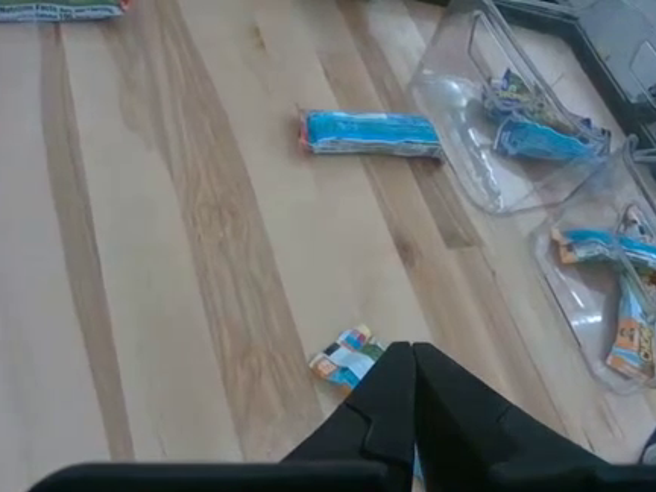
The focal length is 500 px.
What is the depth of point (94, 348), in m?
0.222
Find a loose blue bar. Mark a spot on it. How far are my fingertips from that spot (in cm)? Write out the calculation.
Where the fingertips would meet: at (413, 360), depth ≈ 10.9 cm
Loose blue bar: at (371, 132), depth ≈ 35.4 cm
Forward = object depth − fingertip depth = 35.4 − 10.9 = 24.5 cm
Right of the fingertips ≈ -0.6 cm
Down from the fingertips ≈ -12.1 cm
Total distance = √(forward² + right² + down²) = √(24.5² + (-0.6)² + (-12.1)²) = 27.3 cm
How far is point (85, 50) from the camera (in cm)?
29.6
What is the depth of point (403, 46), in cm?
46.0
